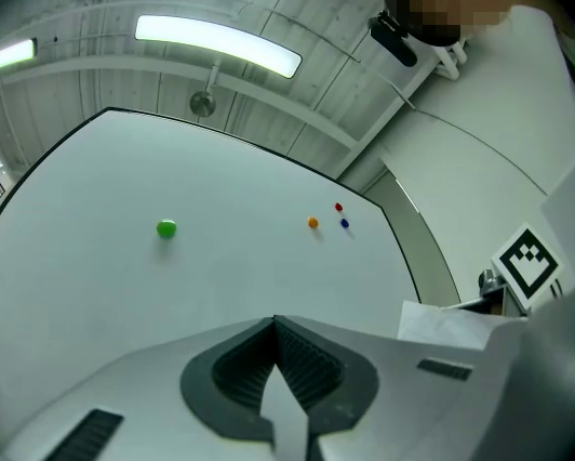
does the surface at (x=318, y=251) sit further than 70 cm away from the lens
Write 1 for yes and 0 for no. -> 0
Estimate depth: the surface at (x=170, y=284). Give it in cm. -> 17.9 cm, roughly.
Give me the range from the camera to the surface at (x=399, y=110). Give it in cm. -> 136.2 cm or so.
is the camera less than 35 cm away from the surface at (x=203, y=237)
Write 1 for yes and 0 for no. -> 1
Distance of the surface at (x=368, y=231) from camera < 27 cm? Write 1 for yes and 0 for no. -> 0
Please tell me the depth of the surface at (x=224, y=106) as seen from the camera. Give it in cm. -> About 125.7 cm from the camera.
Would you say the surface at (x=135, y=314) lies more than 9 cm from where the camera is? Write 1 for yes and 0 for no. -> 1
